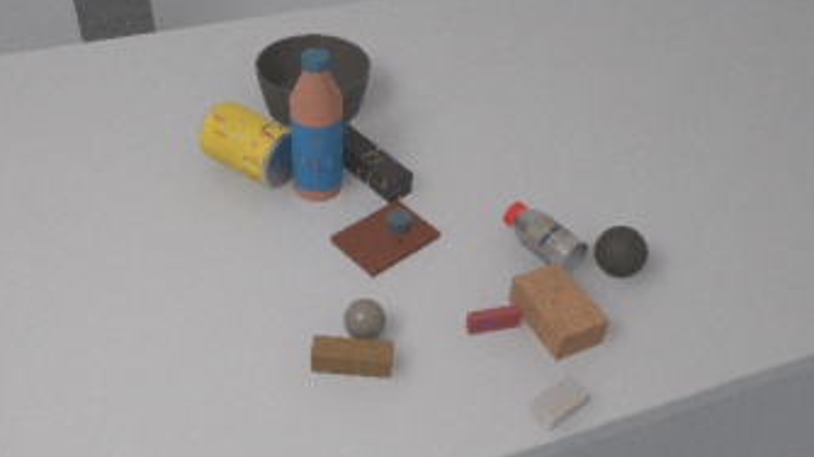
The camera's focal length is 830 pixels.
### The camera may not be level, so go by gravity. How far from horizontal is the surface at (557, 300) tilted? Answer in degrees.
~0 degrees

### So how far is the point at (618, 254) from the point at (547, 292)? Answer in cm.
~9.5 cm

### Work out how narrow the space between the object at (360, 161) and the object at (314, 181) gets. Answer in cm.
~1.8 cm

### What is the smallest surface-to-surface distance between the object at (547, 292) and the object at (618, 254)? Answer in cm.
~4.9 cm

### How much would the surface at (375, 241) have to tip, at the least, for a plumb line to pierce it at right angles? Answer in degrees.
~1 degree

